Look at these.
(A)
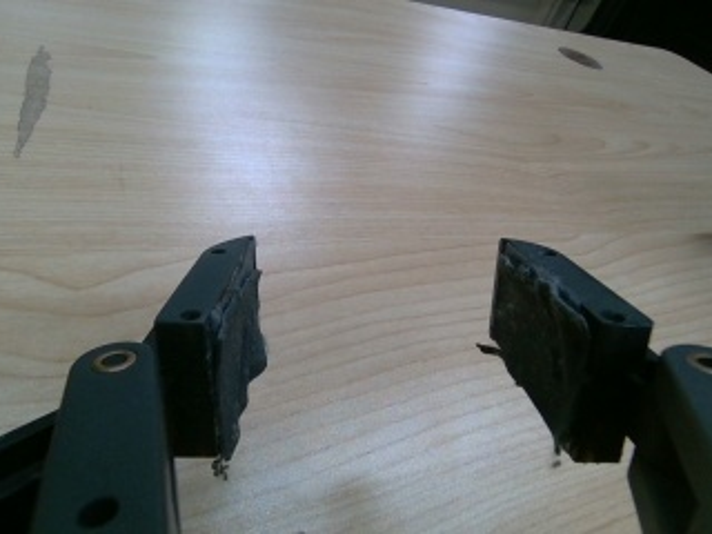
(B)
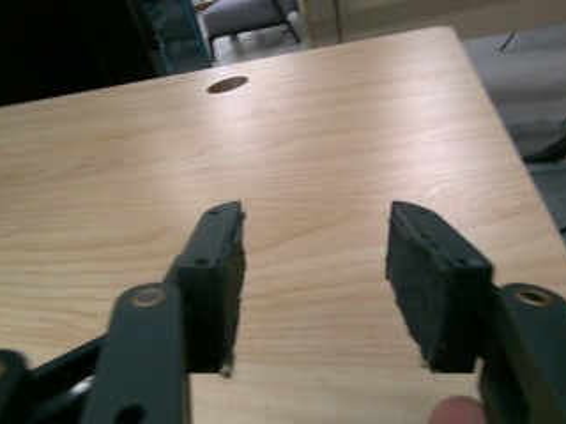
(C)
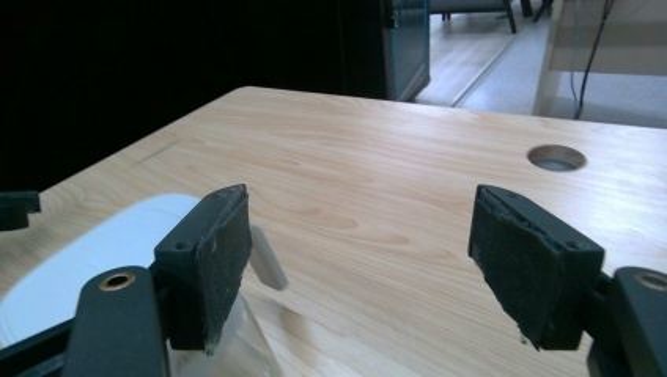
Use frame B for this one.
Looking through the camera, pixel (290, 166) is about 0.262 metres away.
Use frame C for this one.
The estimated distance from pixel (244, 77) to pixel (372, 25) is 0.558 metres.
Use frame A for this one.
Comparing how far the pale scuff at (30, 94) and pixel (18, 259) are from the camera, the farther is the pale scuff at (30, 94).
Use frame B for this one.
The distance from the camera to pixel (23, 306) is 0.208 metres.
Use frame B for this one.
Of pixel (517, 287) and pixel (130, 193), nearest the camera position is pixel (517, 287).
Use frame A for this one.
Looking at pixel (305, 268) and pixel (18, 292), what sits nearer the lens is pixel (18, 292).
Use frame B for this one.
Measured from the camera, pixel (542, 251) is 0.158 metres away.
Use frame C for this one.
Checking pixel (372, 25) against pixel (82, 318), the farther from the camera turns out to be pixel (372, 25).
